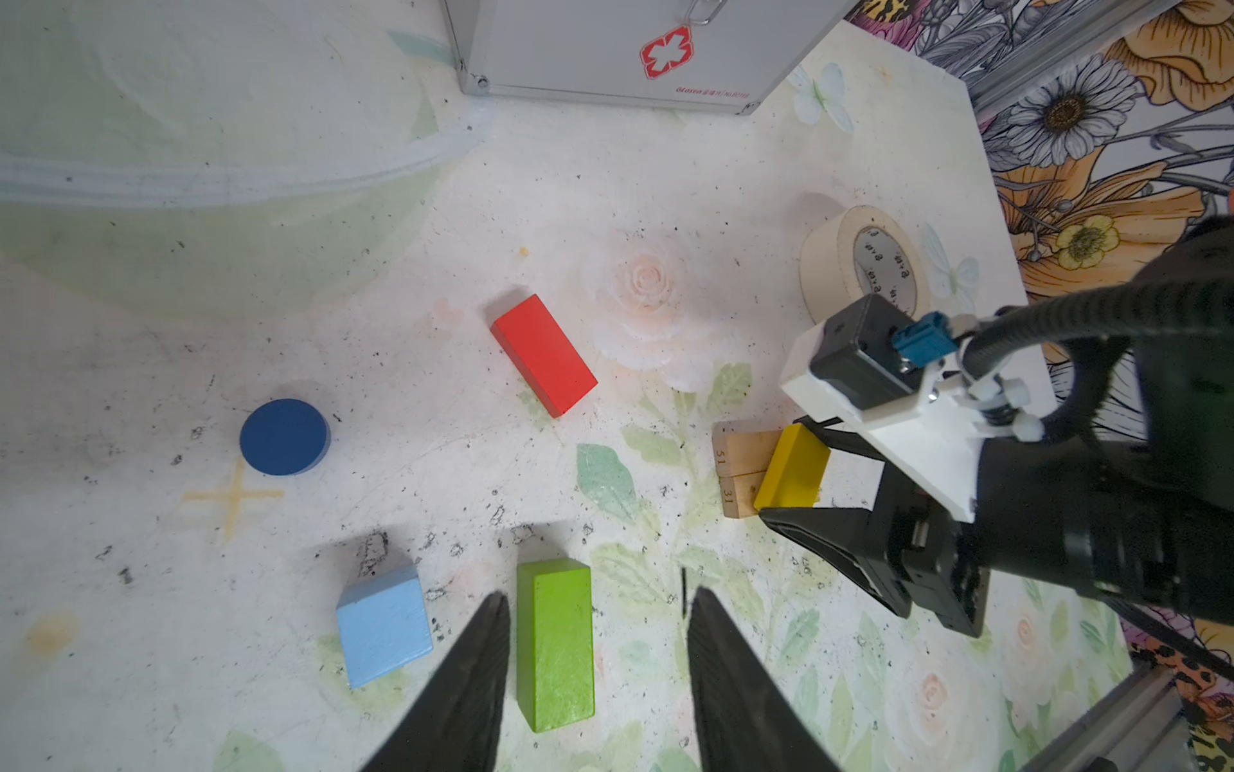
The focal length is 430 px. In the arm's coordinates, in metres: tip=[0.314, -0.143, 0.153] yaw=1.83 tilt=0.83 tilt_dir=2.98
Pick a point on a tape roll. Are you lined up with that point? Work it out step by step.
Tape roll: at (846, 271)
Going straight down, the gripper lands at: (482, 555)
Gap right in the picture: about 0.258 m
Gap up in the picture: about 0.183 m
Picture right, in the arm's axes = (cos(yaw), sin(yaw)) = (cos(1.83), sin(1.83)) = (-0.256, 0.967)
Picture up, in the arm's axes = (-sin(yaw), cos(yaw)) = (-0.967, -0.256)
Move = gap right * picture right + gap up * picture up = 0.258 * (-0.256, 0.967) + 0.183 * (-0.967, -0.256) = (-0.243, 0.203) m
Target = tip + move = (0.314, -0.143) + (-0.243, 0.203) = (0.071, 0.060) m
Length of the move = sqrt((-0.243)^2 + 0.203^2) = 0.317 m
Lined up (within 0.02 m)? 0.317 >= 0.02, so no
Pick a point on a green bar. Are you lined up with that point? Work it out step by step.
Green bar: at (554, 687)
Going straight down, the gripper lands at: (482, 555)
Gap right in the picture: about 0.030 m
Gap up in the picture: about -0.050 m
Picture right, in the arm's axes = (cos(yaw), sin(yaw)) = (cos(1.83), sin(1.83)) = (-0.256, 0.967)
Picture up, in the arm's axes = (-sin(yaw), cos(yaw)) = (-0.967, -0.256)
Move = gap right * picture right + gap up * picture up = 0.030 * (-0.256, 0.967) + (-0.050) * (-0.967, -0.256) = (0.041, 0.042) m
Target = tip + move = (0.314, -0.143) + (0.041, 0.042) = (0.355, -0.101) m
Length of the move = sqrt(0.041^2 + 0.042^2) = 0.059 m
Lined up (within 0.02 m)? 0.059 >= 0.02, so no
